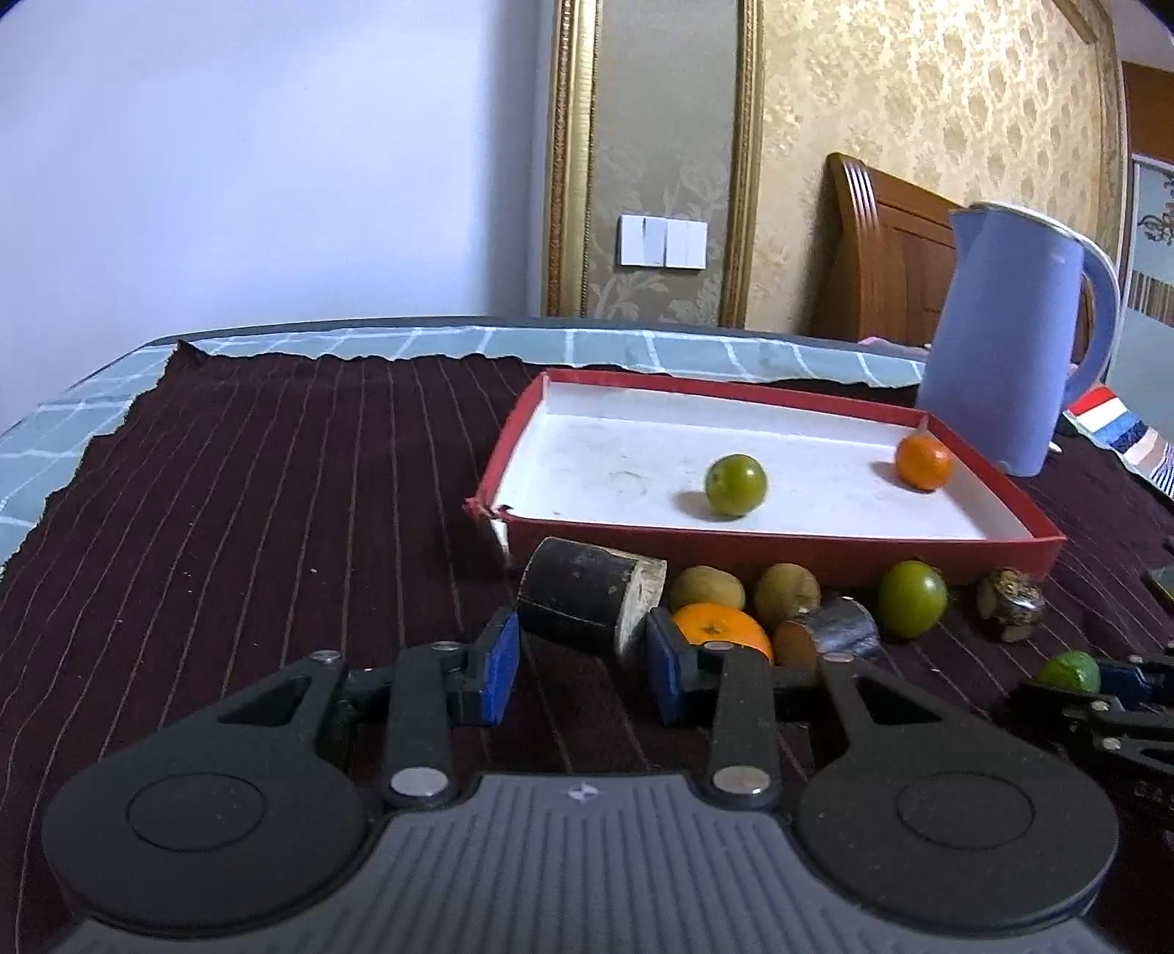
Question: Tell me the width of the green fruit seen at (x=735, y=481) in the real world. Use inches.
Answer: 1.3

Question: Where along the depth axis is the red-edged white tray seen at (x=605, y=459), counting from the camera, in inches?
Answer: 13.6

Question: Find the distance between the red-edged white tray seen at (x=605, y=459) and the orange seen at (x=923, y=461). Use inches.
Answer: 8.6

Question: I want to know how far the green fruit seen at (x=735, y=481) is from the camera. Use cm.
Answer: 27.9

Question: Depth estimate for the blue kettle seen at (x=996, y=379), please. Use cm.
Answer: 36.4

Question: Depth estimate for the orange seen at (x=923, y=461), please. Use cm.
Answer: 32.5

